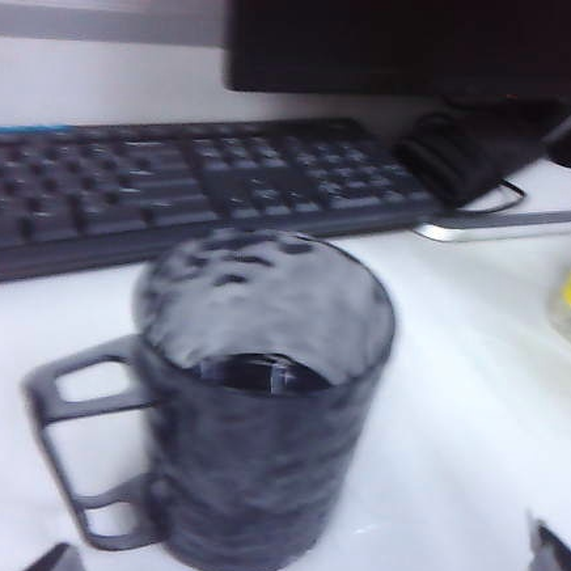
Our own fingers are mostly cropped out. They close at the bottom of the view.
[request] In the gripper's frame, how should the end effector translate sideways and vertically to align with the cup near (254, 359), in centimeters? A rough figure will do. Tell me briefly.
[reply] The gripper should go 3 cm left and 5 cm down.
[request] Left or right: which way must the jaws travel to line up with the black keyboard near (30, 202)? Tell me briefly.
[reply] That's left.
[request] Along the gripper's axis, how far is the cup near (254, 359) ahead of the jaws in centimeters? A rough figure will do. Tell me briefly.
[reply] Approximately 13 cm.
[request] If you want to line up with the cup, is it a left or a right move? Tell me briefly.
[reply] Looks like left.
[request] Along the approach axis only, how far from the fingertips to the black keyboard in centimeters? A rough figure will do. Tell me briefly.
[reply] The black keyboard: 24 cm.
